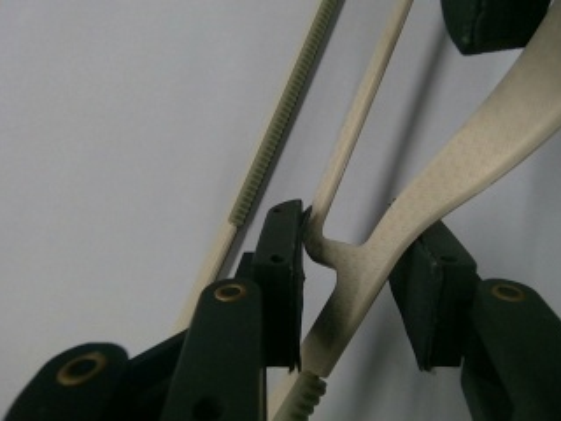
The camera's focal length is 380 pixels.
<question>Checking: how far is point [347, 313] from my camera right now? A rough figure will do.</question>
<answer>Its depth is about 0.08 m.</answer>
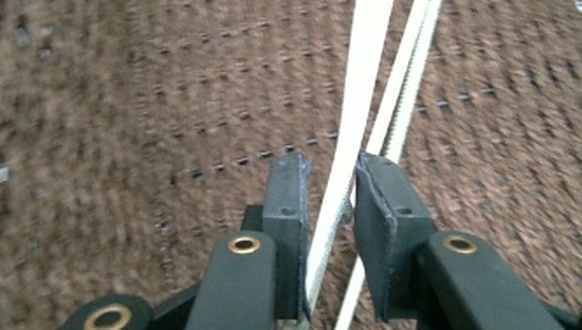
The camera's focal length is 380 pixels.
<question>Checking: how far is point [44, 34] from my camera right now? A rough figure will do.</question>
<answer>Its depth is about 0.12 m.</answer>
